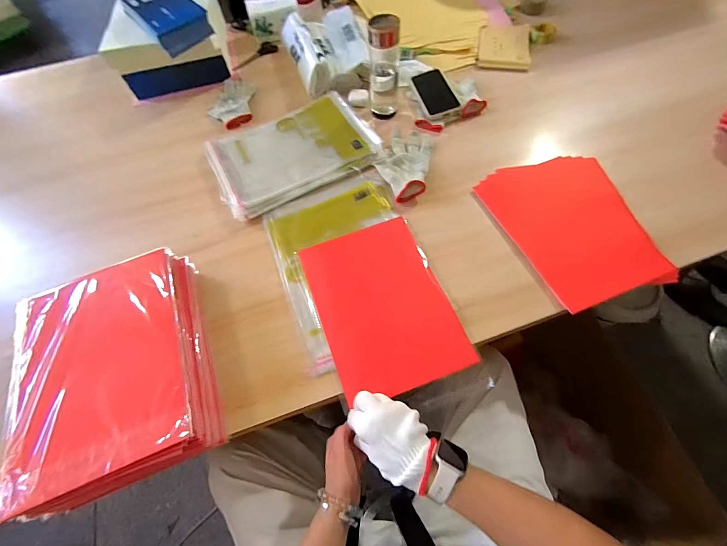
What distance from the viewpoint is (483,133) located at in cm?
72.8

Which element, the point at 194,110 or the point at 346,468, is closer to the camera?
the point at 346,468

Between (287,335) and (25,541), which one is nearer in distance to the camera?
(287,335)

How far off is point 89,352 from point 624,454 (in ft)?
3.770

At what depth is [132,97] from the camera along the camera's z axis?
0.832 m

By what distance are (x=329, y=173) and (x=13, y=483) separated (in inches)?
25.09

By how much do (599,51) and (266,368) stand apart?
1068mm

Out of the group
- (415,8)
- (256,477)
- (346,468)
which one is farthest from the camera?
(415,8)

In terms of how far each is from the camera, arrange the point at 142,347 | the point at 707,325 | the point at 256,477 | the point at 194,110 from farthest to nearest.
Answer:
1. the point at 707,325
2. the point at 194,110
3. the point at 256,477
4. the point at 142,347

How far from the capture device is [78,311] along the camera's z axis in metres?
0.470

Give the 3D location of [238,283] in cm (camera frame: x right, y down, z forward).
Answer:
(-22.3, 1.9, 55.7)

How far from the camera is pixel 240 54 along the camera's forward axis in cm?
95.0

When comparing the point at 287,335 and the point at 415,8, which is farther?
the point at 415,8

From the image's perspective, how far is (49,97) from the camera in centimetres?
83.8

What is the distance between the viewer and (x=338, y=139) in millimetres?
701

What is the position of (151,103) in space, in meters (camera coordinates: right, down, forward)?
(-0.558, -0.444, 0.820)

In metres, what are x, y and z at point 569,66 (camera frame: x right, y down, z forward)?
(0.524, -0.526, 0.795)

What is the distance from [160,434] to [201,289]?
24.6 cm

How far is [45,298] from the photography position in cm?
47.7

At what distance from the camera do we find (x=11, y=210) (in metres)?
0.686

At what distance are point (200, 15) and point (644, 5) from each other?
3.531 feet

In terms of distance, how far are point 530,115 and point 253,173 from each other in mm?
657

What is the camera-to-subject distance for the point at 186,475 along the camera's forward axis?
3.531ft
